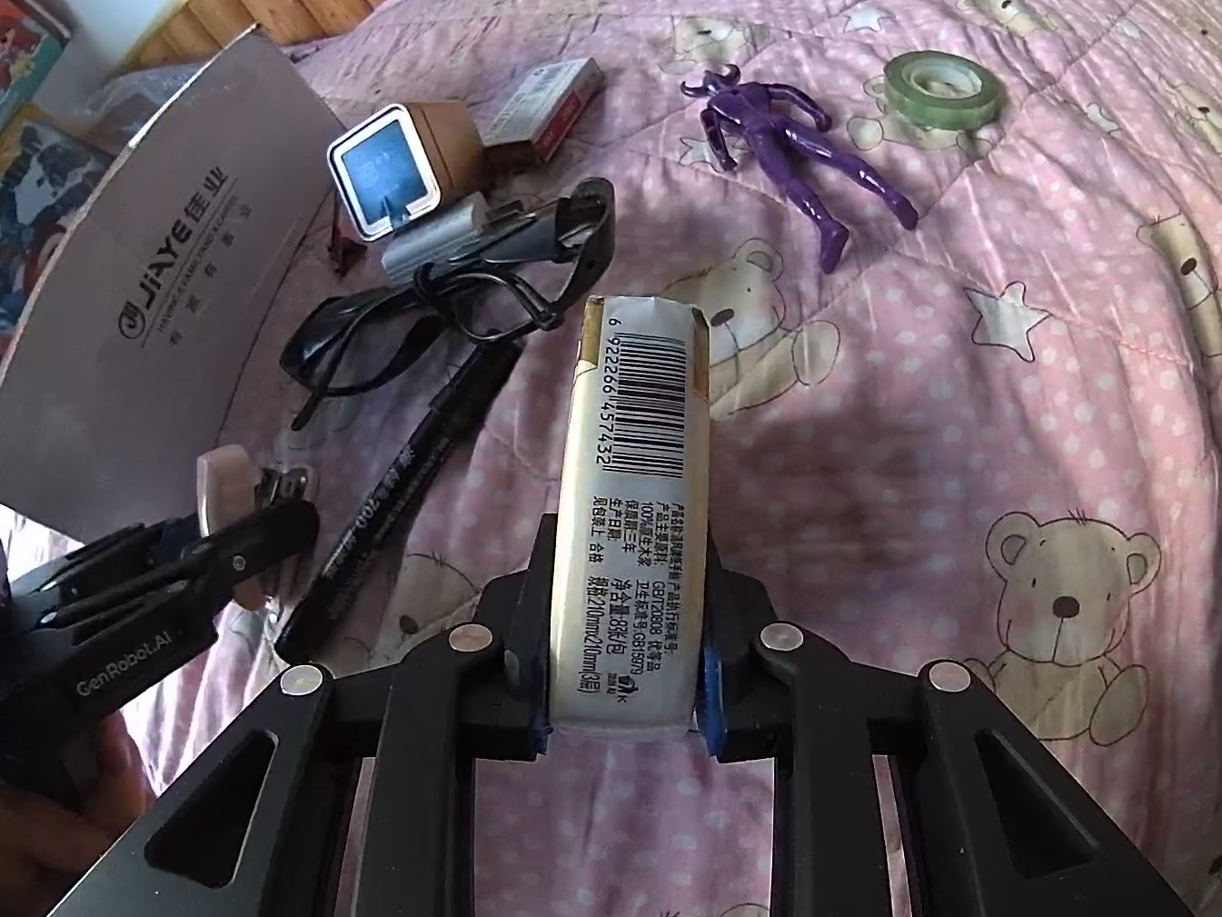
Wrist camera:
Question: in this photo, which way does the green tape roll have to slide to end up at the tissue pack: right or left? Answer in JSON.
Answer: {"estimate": "left"}

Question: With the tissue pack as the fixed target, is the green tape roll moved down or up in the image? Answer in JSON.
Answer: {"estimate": "down"}

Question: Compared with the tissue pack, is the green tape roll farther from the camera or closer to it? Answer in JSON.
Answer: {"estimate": "farther"}

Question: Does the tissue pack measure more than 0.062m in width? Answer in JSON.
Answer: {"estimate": false}

